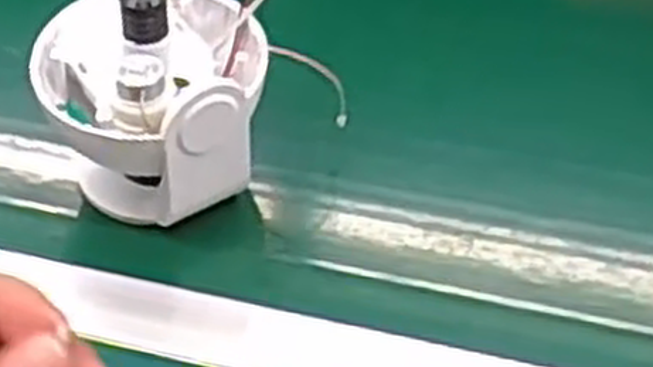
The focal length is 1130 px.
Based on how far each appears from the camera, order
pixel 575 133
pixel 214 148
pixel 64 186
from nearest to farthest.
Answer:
pixel 214 148 → pixel 64 186 → pixel 575 133

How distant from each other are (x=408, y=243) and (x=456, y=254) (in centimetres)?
2.4

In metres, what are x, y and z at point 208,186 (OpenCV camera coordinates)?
(-0.059, 0.001, 0.562)

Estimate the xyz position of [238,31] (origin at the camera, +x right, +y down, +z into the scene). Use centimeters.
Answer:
(-4.6, -7.8, 59.1)

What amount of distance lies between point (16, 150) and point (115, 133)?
0.116 m

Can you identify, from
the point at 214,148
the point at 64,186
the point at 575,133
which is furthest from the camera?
the point at 575,133

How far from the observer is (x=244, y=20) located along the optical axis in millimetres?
585

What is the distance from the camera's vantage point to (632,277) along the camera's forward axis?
1.878ft

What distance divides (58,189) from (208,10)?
0.125 metres

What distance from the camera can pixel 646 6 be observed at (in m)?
0.933

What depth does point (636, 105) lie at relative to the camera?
1.000 meters

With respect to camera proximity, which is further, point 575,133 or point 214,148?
point 575,133

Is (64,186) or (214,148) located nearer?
(214,148)

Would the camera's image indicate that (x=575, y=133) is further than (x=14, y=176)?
Yes

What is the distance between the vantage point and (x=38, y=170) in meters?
0.608

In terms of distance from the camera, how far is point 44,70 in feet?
1.865

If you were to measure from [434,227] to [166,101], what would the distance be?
0.519 feet

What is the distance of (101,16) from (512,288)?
0.251 meters

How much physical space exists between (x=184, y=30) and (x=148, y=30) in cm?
4.7

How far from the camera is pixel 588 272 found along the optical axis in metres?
0.574

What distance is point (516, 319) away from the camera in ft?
1.836

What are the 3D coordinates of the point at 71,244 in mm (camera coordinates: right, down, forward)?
(-140, 33, 609)

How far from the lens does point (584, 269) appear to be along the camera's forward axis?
1.888ft
